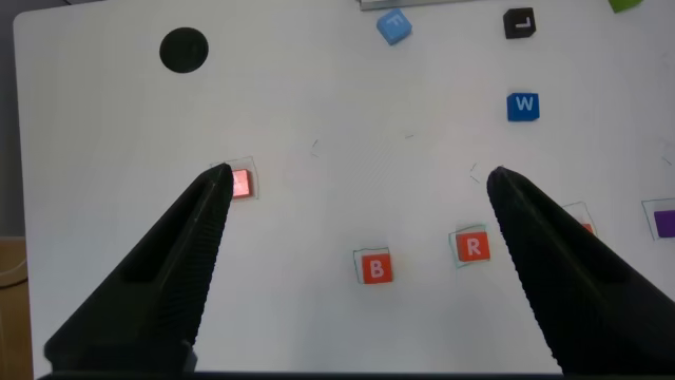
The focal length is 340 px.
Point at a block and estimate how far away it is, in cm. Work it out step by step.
Pixel: (394, 26)
Opposite edges: (383, 34), (405, 18)
Apparent size = sqrt((405 - 383)^2 + (34 - 18)^2) = 27 px
True size ≈ 3.2 cm
Depth = focal length * true size / apparent size = 340 * 3.2 / 27 = 40.3 cm
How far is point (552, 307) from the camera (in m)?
0.088
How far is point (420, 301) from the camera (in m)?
0.373
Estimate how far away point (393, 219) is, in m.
0.384
